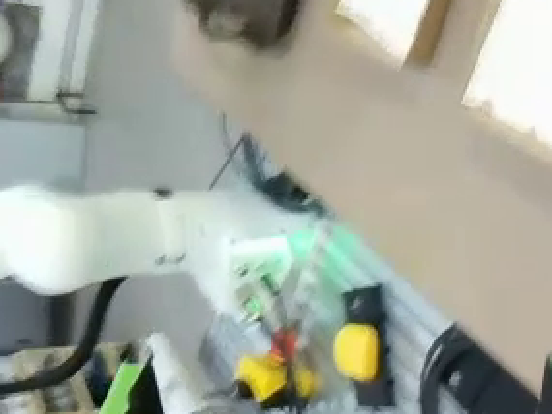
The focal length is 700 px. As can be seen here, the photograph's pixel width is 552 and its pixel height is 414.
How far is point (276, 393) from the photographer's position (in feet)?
3.034

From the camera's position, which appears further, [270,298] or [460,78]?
[270,298]

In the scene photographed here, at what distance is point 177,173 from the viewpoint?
314.9cm

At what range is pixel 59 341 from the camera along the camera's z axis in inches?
190.69

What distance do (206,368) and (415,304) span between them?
1.810 feet

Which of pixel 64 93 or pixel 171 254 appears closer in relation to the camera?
pixel 171 254

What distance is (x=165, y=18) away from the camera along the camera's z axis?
3.320 meters

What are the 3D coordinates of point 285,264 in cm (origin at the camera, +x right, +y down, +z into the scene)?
(1.3, 7.9, 96.6)

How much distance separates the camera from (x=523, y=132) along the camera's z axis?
1.494ft

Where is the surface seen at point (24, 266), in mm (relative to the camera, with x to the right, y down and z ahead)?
(-301, 71, 803)

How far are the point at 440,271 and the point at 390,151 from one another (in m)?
0.116

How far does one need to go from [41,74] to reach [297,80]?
389.4 cm

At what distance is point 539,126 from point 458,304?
155mm

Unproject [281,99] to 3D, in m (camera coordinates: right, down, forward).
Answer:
(0.005, -0.115, 0.746)

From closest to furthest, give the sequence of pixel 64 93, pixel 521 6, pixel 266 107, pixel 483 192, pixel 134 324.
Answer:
pixel 521 6 < pixel 483 192 < pixel 266 107 < pixel 134 324 < pixel 64 93

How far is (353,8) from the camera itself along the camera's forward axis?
634 mm

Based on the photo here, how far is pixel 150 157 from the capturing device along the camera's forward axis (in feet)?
11.211

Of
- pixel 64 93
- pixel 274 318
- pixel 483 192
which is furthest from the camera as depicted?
pixel 64 93

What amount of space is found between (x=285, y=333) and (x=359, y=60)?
1.473 feet

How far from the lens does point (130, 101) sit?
3701 millimetres

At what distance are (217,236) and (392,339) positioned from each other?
275mm

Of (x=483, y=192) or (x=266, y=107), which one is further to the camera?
(x=266, y=107)

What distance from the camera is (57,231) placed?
81.2 cm
